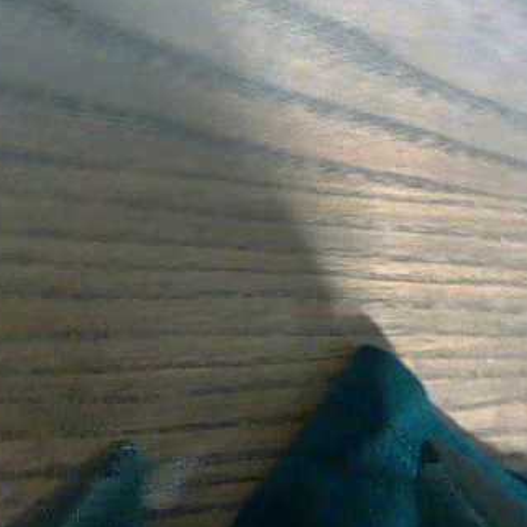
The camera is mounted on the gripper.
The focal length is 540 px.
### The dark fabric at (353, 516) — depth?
9.9 cm

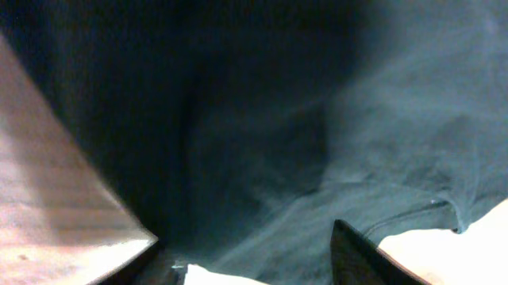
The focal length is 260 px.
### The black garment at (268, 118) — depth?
8.3 cm

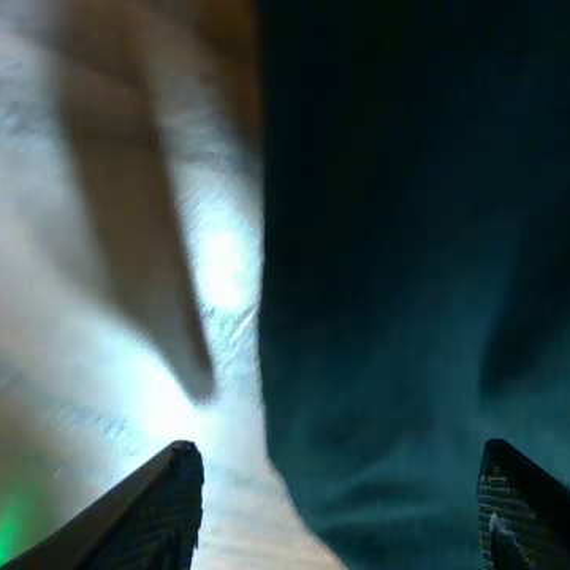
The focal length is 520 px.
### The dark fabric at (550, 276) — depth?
9.3 cm

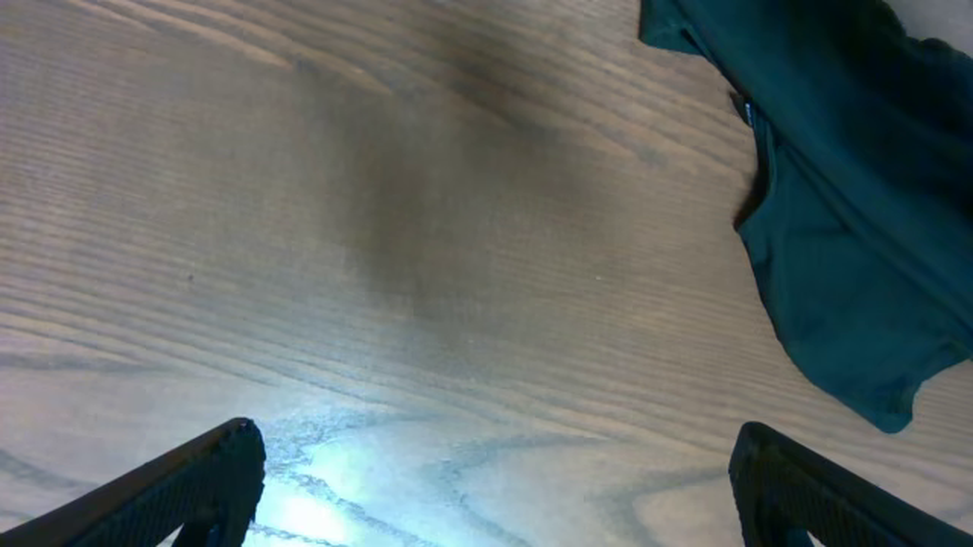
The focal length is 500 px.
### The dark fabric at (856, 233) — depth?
35.3 cm

